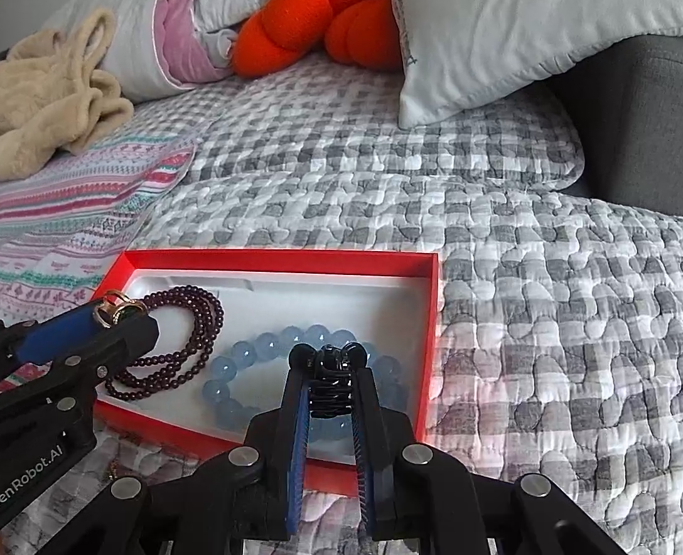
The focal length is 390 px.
The depth at point (624, 64) is 0.208 m.
In this photo, of point (550, 308) and point (117, 190), the one closer to the camera is point (550, 308).
Point (183, 266) and point (523, 108) sit about 0.394 m from each other.
